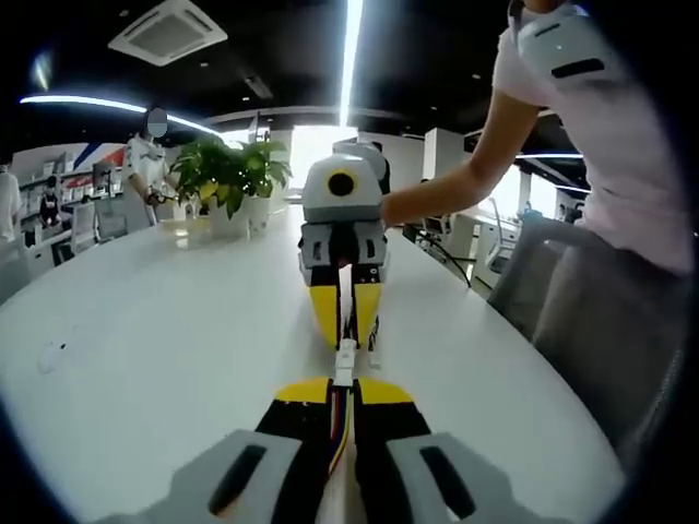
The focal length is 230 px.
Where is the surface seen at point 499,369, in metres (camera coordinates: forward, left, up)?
(0.176, -0.150, -0.097)

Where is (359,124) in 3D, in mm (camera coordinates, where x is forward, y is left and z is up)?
(4681, -289, 3469)

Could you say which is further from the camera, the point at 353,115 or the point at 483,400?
the point at 353,115

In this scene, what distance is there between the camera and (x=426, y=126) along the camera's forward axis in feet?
14.15

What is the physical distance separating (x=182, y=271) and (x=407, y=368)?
405 millimetres

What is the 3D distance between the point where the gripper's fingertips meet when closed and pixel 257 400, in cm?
7.9

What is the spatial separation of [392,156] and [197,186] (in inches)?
209.36

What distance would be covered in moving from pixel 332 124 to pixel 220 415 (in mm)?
5760

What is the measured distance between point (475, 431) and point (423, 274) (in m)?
0.33

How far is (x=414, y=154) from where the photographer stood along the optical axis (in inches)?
194.21

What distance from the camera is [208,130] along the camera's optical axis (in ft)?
14.13

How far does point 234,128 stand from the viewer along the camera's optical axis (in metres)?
4.45

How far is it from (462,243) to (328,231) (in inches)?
160.22

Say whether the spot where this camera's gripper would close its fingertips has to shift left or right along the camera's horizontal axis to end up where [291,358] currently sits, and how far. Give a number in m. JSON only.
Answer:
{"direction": "left", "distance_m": 0.048}

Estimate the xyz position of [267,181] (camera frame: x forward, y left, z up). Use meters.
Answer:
(0.605, 0.234, 0.259)

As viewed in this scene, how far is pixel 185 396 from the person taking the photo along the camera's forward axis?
12.4 cm

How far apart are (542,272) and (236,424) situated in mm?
403

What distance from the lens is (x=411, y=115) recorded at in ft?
13.10

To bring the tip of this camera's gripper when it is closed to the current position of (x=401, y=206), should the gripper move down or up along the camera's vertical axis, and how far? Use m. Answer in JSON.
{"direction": "up", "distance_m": 0.149}

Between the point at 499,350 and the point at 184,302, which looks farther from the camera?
the point at 184,302

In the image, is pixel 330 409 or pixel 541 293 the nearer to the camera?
pixel 330 409

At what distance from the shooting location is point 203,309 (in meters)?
0.25

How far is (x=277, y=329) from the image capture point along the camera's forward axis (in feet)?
0.76

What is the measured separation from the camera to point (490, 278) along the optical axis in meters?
2.61

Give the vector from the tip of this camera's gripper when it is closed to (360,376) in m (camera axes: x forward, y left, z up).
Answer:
(0.053, -0.014, -0.036)

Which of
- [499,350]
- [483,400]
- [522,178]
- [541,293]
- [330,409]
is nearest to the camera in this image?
[330,409]

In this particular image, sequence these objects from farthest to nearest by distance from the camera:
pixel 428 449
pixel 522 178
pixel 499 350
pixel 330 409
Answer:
pixel 522 178, pixel 499 350, pixel 330 409, pixel 428 449
